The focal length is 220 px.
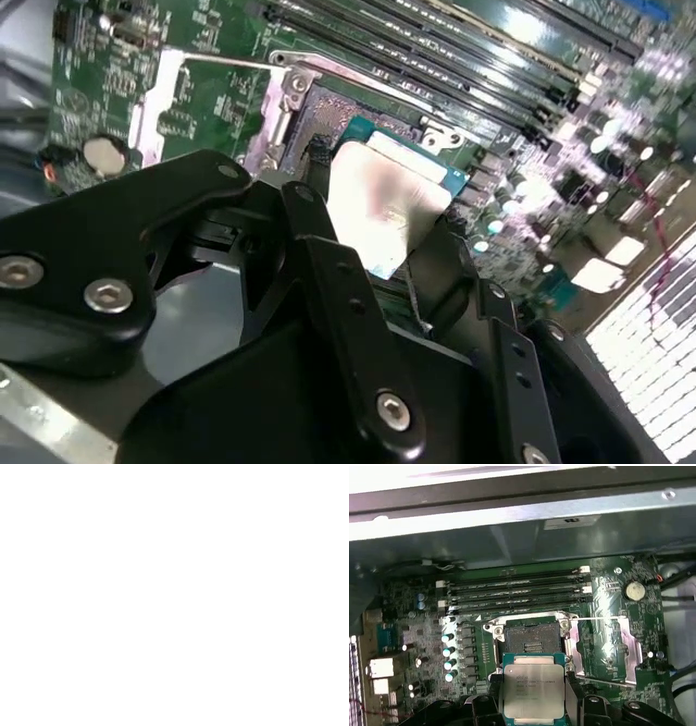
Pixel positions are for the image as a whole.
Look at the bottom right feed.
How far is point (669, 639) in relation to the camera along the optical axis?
243 mm

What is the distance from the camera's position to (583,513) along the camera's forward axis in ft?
0.275

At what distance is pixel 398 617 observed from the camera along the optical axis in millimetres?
235

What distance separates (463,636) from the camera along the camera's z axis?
23.1 cm

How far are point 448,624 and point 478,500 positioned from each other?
174 millimetres

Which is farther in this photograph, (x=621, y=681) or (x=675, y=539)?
(x=621, y=681)

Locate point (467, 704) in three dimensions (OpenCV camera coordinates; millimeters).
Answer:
(-27, 54, 108)

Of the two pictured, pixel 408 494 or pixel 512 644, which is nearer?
pixel 408 494

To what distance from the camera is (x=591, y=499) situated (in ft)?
0.274

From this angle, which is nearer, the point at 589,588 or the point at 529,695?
the point at 529,695

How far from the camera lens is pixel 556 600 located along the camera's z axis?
0.228 metres

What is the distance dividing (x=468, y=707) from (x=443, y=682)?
145 millimetres

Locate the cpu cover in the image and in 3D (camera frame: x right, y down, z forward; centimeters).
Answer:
(601, 650), at (8.5, 5.7, 23.0)

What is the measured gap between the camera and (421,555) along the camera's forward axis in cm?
17.0

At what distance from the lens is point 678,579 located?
238 mm

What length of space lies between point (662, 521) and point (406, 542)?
166mm

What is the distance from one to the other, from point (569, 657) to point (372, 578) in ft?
0.659

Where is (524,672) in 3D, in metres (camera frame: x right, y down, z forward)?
(0.002, 0.052, 0.151)
